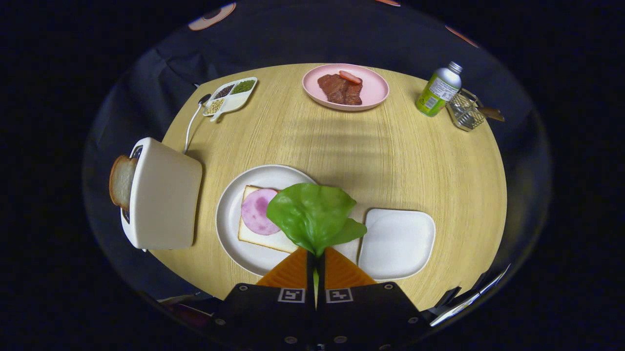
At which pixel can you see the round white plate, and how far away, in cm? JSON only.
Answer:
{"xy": [229, 214], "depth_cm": 25.4}

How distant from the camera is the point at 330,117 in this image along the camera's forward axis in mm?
317

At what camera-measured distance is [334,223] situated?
13.7 cm

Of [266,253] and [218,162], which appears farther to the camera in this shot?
[218,162]

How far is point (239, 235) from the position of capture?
238 millimetres

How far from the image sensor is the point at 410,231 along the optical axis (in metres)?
0.235

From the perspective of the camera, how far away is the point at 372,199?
26.2cm

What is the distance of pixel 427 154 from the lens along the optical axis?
0.274m

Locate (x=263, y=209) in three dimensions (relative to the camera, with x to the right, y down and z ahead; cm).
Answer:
(-8.4, 5.0, 23.9)

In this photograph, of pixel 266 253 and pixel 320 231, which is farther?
pixel 266 253

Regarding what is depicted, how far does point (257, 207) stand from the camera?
9.47 inches

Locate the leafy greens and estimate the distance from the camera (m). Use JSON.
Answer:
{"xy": [313, 212], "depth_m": 0.139}

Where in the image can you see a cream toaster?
(163, 195)

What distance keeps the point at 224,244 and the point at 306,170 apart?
0.708ft

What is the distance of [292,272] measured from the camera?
0.093 metres

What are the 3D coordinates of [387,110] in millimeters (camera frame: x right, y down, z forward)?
(163, -191, 313)

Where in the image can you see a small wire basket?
(463, 112)

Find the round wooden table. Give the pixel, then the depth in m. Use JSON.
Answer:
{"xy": [341, 146], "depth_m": 0.295}

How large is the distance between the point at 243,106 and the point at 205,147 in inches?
6.38

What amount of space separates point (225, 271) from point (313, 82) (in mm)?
548

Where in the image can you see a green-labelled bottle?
[437,90]

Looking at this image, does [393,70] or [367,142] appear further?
[393,70]

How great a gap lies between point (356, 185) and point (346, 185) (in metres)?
0.017
